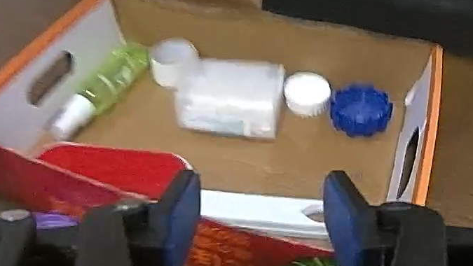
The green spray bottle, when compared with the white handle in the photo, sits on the left.
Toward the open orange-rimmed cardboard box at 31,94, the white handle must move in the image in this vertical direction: up.
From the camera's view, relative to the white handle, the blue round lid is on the right.
